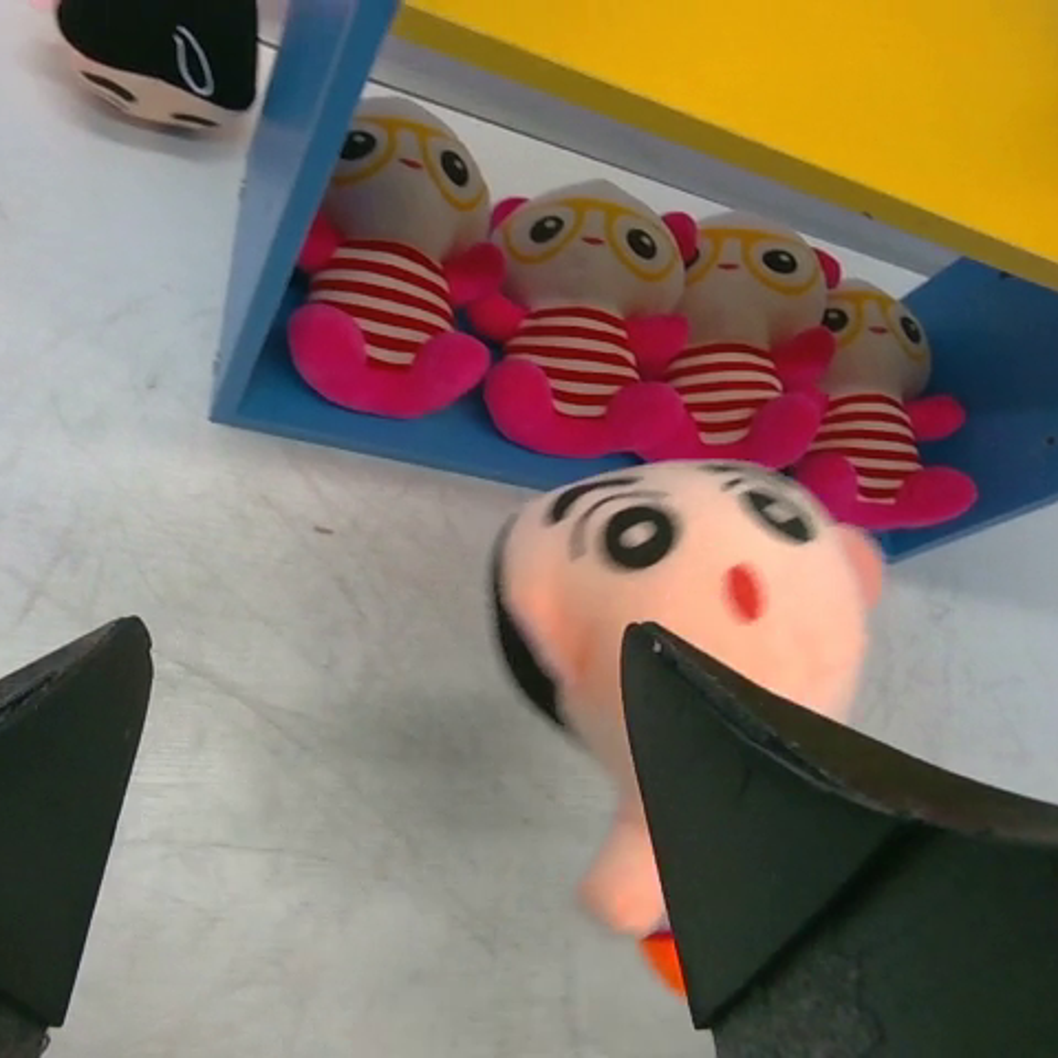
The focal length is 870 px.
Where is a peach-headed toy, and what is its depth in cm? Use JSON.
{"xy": [719, 552], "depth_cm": 22.5}
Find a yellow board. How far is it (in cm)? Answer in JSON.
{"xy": [964, 122], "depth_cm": 34.9}
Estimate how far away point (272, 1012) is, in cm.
39.0
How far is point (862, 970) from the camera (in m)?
0.070
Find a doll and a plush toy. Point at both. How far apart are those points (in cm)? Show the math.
Doll: pixel (860, 468), depth ≈ 56.7 cm
Plush toy: pixel (395, 254), depth ≈ 46.4 cm
Gap across the image ≈ 32.1 cm
Depth gap = 56.7 − 46.4 = 10.3 cm
Distance = √(gap across the image² + depth gap²) = √(32.1² + 10.3²) = 33.7 cm
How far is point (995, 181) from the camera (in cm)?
34.2
